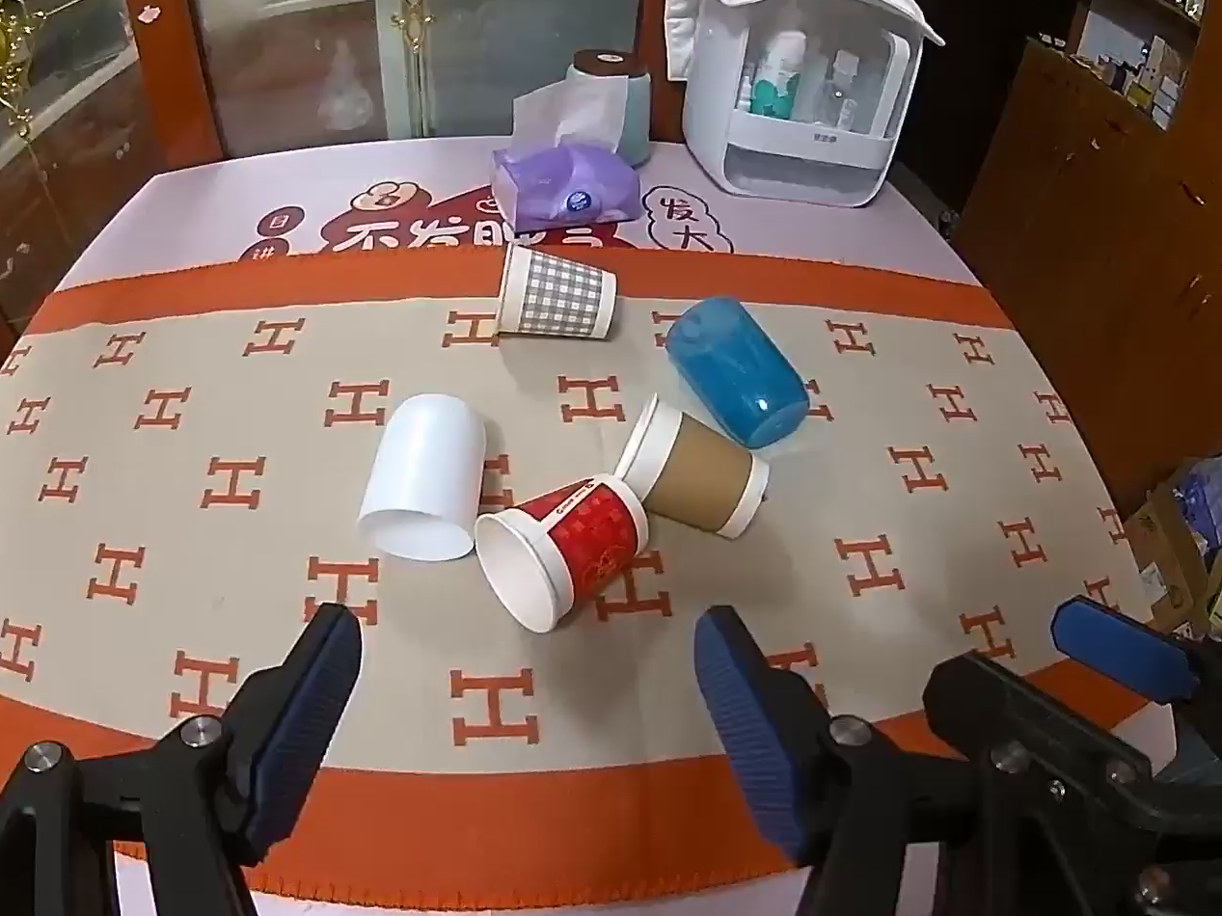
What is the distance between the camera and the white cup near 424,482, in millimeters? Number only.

332

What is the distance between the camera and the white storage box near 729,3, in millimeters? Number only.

452

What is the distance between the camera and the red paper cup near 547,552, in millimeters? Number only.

296

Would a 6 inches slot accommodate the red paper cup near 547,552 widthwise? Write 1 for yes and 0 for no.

1

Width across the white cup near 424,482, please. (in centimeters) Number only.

6.6

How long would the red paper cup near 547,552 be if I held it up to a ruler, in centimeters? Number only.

9.8

